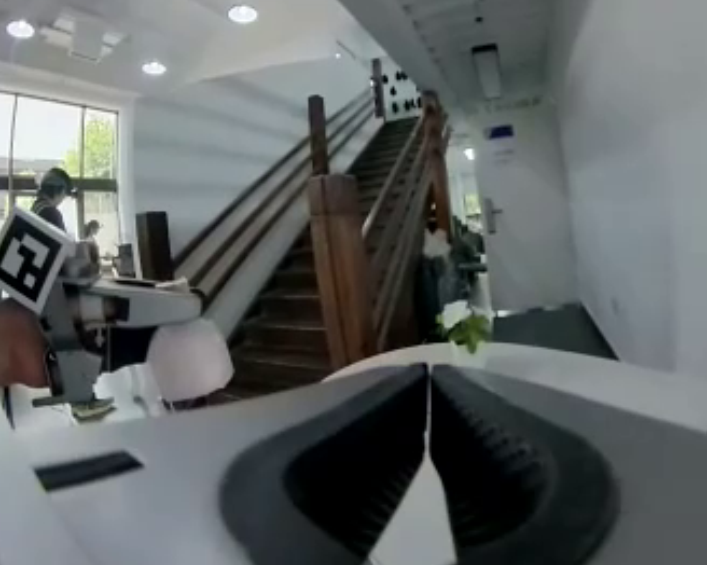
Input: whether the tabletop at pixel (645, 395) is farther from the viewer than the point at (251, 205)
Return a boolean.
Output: false
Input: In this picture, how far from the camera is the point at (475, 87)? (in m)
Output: 3.40 metres
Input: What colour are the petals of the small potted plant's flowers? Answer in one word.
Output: White
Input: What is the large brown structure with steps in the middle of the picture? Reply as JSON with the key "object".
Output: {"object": "staircase"}
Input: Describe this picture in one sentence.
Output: A gripper's dark jaws point into a bright room with white walls, where a wooden staircase rises in the middle, a robot arm is at the left near people by a window, and a small flowering plant is on a white table.
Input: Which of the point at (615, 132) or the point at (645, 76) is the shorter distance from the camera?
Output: the point at (645, 76)
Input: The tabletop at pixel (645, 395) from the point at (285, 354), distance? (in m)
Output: 2.23 metres
